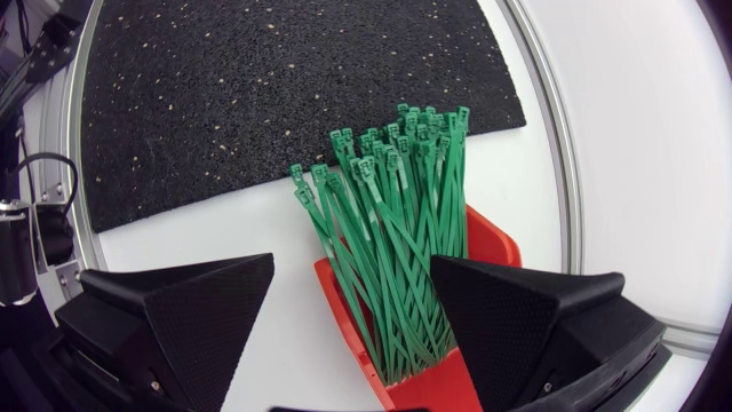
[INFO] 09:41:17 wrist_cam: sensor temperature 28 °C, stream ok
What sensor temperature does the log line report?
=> 28 °C
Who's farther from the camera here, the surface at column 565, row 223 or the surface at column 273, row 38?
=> surface at column 565, row 223
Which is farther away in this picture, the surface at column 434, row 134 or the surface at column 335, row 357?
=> surface at column 335, row 357
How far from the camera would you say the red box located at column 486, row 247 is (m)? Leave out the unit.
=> 0.193
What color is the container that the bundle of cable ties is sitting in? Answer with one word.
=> Red
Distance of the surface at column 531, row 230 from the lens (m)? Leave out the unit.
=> 0.336
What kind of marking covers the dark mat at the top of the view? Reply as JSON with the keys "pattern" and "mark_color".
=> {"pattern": "speckled", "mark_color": "beige"}
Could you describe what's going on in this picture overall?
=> Two black gripper fingers reach in from the bottom of the view, on either side of a red container filled with green cable ties. The container is on a white surface, with a dark speckled mat beyond it. Metal rails and some black equipment can be seen around the edges.
